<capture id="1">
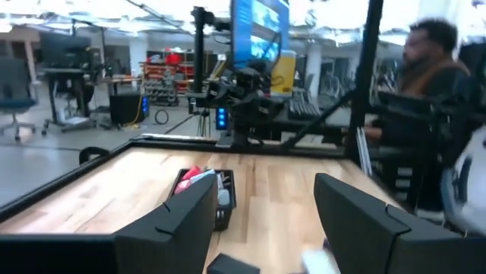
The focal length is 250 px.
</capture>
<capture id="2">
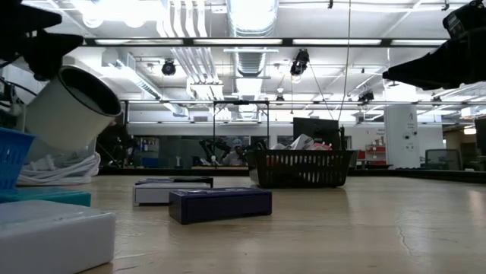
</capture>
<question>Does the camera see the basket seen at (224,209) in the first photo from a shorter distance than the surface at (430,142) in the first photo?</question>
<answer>Yes</answer>
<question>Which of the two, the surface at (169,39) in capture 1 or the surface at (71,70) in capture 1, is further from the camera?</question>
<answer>The surface at (169,39) in capture 1</answer>
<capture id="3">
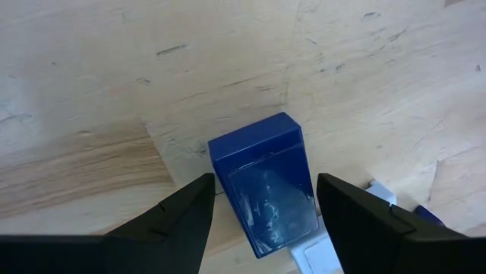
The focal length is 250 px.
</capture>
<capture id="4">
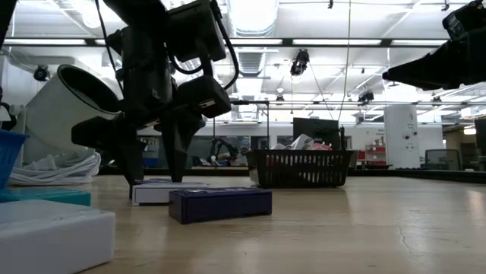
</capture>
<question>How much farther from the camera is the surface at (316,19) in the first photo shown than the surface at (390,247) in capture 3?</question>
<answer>3.61 meters</answer>
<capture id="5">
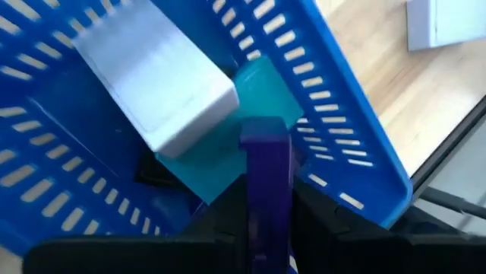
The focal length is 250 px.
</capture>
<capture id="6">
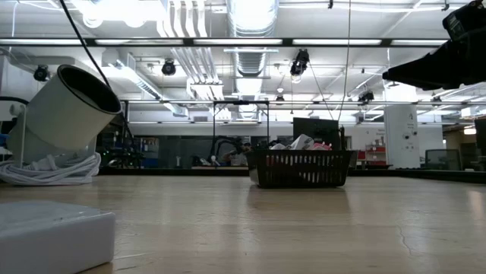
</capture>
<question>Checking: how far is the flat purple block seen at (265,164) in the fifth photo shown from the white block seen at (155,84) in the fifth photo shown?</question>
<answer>0.04 meters</answer>
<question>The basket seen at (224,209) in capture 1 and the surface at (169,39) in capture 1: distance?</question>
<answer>4.35 meters</answer>
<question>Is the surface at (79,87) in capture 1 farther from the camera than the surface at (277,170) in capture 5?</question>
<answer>Yes</answer>
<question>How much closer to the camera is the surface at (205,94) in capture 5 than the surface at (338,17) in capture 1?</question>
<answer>3.56 meters</answer>
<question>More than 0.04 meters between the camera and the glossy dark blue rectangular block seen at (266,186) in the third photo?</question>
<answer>Yes</answer>
